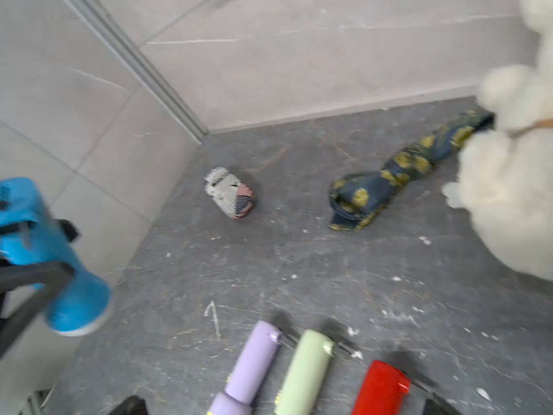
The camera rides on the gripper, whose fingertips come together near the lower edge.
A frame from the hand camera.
* **in-plane offset from the gripper's centerline to the glossy lilac plastic flashlight at [229, 412]:** Left by 6.7 centimeters, down by 20.1 centimeters.
* **the glossy lilac plastic flashlight at [229, 412] along-axis offset from the jaw tips:** 13.9 centimeters.
